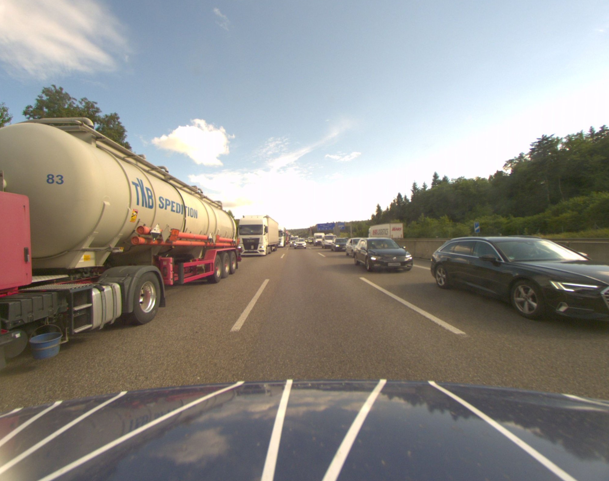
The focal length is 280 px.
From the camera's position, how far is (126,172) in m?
5.46

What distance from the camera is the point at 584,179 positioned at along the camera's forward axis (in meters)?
70.3

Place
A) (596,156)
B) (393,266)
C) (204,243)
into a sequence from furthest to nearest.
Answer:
(596,156), (393,266), (204,243)

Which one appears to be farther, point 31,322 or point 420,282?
point 420,282

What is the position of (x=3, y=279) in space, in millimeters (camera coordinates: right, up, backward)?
(-3311, -424, -2857)

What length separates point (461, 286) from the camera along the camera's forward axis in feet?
23.2

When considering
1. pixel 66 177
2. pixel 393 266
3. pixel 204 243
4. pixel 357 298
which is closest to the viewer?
pixel 66 177

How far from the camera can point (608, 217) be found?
120ft

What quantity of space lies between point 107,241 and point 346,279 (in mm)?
8205

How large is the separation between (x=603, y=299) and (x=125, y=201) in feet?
25.3

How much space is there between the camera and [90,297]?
3942 millimetres

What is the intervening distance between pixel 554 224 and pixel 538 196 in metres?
38.8

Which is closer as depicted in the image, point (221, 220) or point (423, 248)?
point (221, 220)

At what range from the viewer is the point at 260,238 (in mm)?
24678

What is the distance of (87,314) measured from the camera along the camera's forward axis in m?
3.71

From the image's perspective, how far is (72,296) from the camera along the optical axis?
162 inches

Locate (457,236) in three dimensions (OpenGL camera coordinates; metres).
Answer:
(28.01, 0.72, -52.56)

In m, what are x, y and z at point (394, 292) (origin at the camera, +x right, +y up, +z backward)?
(2.63, -1.54, -8.35)

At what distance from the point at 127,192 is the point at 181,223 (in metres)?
2.40

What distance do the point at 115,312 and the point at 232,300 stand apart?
3.52m

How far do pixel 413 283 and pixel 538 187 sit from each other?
84308mm

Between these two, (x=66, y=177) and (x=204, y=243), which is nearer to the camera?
(x=66, y=177)

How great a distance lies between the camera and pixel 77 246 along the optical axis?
160 inches
